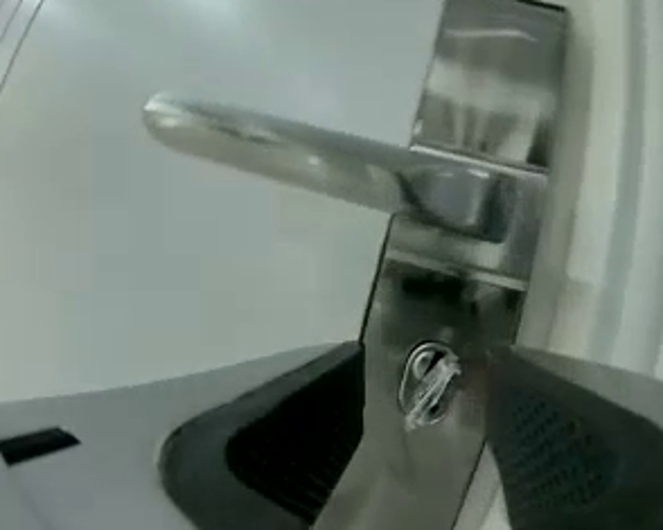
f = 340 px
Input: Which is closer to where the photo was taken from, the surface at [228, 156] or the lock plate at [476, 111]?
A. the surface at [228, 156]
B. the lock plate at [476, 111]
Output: A
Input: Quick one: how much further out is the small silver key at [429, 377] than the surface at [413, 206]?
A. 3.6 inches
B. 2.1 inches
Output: B
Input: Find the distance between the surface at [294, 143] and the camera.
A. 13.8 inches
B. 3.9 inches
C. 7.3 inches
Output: B
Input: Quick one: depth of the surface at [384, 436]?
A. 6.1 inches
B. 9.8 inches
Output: A
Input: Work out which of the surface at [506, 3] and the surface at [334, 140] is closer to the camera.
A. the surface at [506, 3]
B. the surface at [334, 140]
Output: B
